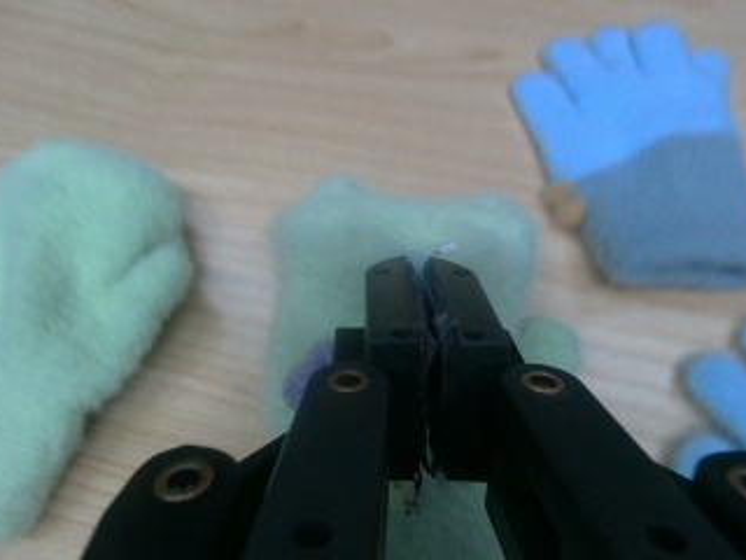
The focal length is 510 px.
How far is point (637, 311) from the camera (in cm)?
16.5
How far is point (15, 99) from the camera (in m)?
0.213
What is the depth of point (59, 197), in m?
0.153
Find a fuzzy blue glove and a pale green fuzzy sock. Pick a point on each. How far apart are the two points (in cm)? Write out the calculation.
Fuzzy blue glove: at (625, 106), depth: about 19.7 cm
Pale green fuzzy sock: at (61, 288), depth: about 14.3 cm
Offset in the image plane: about 20.1 cm
Depth offset = 19.7 - 14.3 = 5.4 cm
Straight-line distance = sqrt(offset in the image plane^2 + depth offset^2) = sqrt(20.1^2 + 5.4^2) = 20.8 cm
